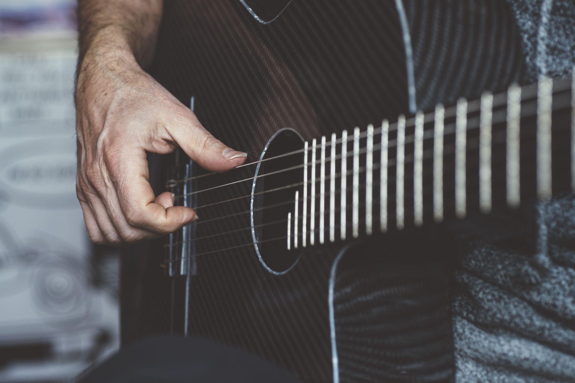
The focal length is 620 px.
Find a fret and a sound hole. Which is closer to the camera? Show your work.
Fret: pixel (513, 145), depth: about 26.7 cm
Sound hole: pixel (276, 200), depth: about 38.9 cm
Depths: 26.7 < 38.9
Answer: fret
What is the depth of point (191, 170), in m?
0.45
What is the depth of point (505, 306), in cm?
33.0
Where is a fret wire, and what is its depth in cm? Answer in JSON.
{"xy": [544, 138], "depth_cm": 25.9}
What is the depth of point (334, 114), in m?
0.35
